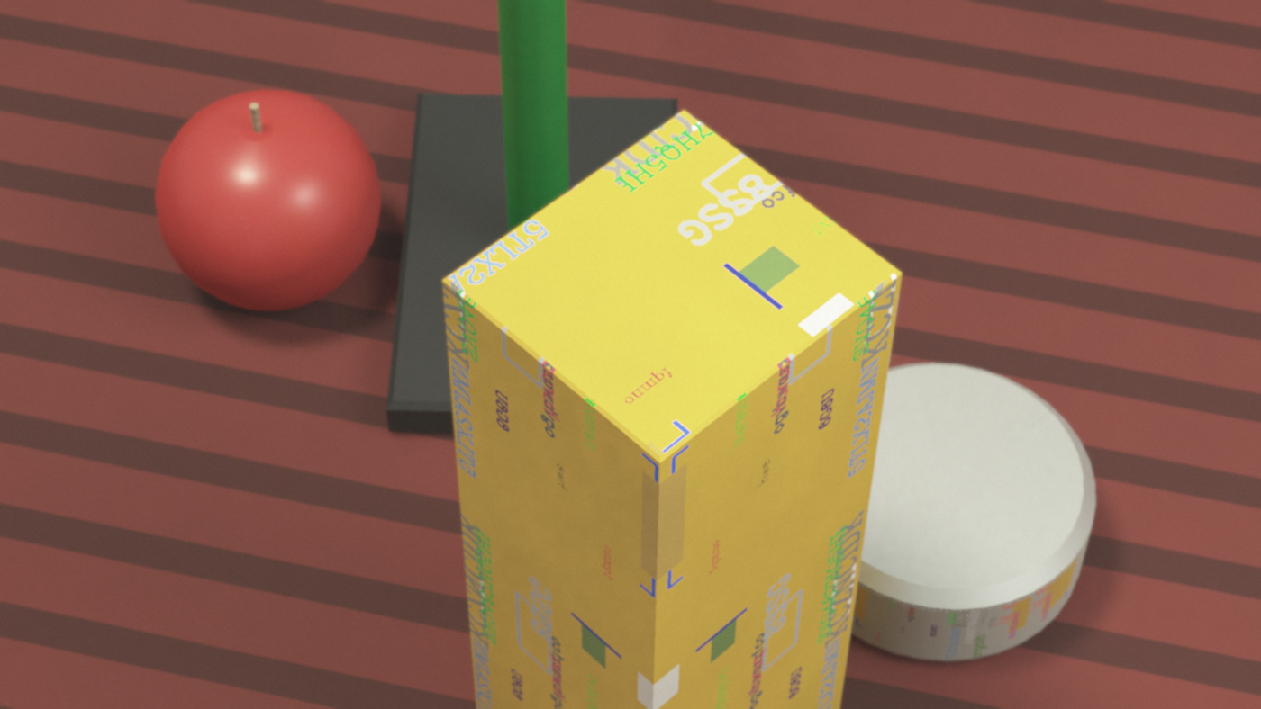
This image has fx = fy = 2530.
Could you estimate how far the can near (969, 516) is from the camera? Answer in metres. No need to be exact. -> 0.70 m.
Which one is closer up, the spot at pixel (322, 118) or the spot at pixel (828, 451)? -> The spot at pixel (828, 451).
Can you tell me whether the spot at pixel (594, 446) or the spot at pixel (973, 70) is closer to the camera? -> The spot at pixel (594, 446).
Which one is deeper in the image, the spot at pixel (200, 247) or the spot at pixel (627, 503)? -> The spot at pixel (200, 247).
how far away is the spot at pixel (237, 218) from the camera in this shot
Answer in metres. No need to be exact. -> 0.74 m.
